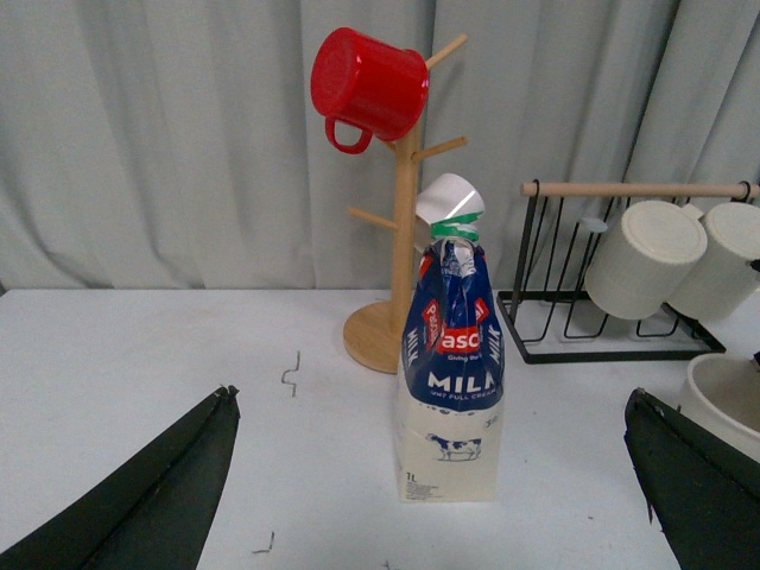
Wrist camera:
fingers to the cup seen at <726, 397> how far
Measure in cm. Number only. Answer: 42
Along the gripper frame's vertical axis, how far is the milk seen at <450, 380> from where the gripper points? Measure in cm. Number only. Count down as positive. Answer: 12
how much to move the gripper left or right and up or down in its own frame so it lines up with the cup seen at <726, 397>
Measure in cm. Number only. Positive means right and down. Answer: (29, 21)
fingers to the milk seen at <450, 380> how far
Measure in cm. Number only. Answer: 20
